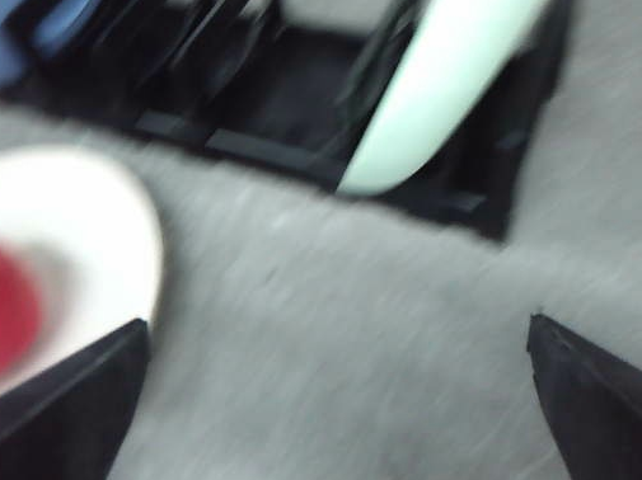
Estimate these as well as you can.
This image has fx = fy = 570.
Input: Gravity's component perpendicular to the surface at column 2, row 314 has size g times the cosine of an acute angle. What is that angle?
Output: 72 degrees
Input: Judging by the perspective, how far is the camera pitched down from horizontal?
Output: 57 degrees
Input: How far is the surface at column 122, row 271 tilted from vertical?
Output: 67 degrees
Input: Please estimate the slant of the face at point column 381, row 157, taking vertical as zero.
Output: 8 degrees
